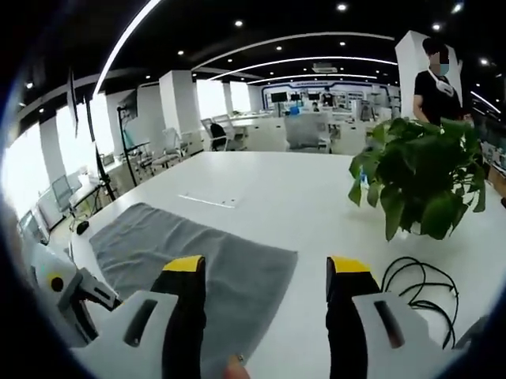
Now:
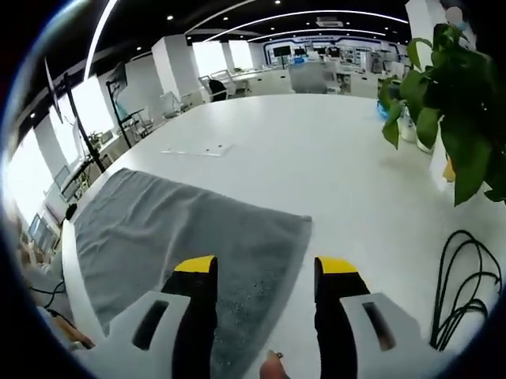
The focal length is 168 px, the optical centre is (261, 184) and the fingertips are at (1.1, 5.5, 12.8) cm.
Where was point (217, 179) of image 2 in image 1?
[234, 226]
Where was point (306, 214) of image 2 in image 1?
[294, 249]
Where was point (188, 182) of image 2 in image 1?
[210, 225]
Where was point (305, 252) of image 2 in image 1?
[291, 277]
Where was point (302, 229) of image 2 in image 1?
[291, 260]
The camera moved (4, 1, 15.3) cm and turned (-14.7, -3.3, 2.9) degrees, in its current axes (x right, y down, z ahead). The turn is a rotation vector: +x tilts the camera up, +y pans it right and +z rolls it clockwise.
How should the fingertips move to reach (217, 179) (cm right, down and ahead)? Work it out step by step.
Match in image 1: (234, 226)
Lens distortion: small
Corrected for the turn = (234, 226) rotated by (14.7, 3.3, -2.9) degrees = (246, 183)
Parallax in x = 246 - 217 = 29 px
Pixels from centre = 246 - 261 = -15 px
Depth = (focal length · move right - pixels from centre · move ahead) / parallax = (168 · 4 - (-15) · 15.3) / 29 = (672 - (-229.5)) / 29 = 901.5 / 29 = 31.1 cm
Right of the camera ≈ -8.5 cm
Down from the camera ≈ -0.9 cm
Offset = (right, down, depth) - fingertips = (-8.5, -0.9, 31.1) - (1.1, 5.5, 12.8) = (-9.6, -6.4, 18.3) cm
Would closing now pinch that exact spot? no
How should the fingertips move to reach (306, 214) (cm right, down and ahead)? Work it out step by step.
Match in image 1: (294, 249)
Lens distortion: too large to triangulate
Depth ≈ 21.2 cm
Right of the camera ≈ 5.9 cm
Down from the camera ≈ 4.0 cm
Offset = (right, down, depth) - fingertips = (5.9, 4.0, 21.2) - (1.1, 5.5, 12.8) = (4.8, -1.5, 8.4) cm
Would closing now pinch that exact spot? no
